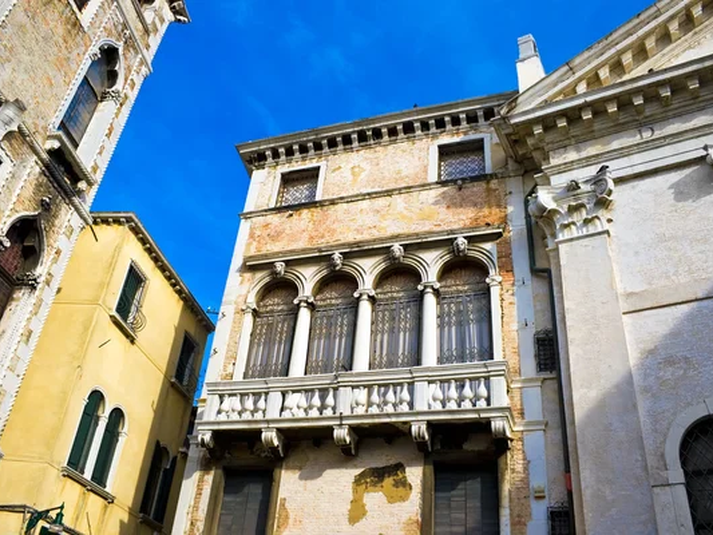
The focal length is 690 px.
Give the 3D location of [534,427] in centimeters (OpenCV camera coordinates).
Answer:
(271, 243, 1040)

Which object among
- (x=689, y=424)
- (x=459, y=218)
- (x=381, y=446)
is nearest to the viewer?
(x=689, y=424)

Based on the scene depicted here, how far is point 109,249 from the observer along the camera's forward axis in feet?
49.9

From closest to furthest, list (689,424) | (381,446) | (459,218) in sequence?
(689,424)
(381,446)
(459,218)

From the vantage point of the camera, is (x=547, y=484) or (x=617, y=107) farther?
(x=617, y=107)

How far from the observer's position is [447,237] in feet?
41.8

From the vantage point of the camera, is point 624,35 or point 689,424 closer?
point 689,424

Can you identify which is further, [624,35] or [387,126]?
[387,126]

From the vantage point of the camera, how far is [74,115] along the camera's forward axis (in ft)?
45.7

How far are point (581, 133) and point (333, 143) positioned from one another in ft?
18.4

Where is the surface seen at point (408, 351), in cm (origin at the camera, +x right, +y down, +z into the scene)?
(92, 148, 1211)

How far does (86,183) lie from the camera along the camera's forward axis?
13.8 m

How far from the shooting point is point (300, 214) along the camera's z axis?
14825mm

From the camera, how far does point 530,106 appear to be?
12927 millimetres

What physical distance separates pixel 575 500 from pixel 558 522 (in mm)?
401

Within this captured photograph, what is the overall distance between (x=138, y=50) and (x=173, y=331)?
6812mm

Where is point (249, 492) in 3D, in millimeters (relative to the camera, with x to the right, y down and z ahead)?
(-1811, 3820, 11673)

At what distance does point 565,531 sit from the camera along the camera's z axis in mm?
9419

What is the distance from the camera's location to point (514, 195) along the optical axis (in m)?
13.1

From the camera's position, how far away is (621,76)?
506 inches

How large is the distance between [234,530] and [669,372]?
7.28m

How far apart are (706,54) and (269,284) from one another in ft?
30.6

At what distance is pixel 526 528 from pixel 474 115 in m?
8.49
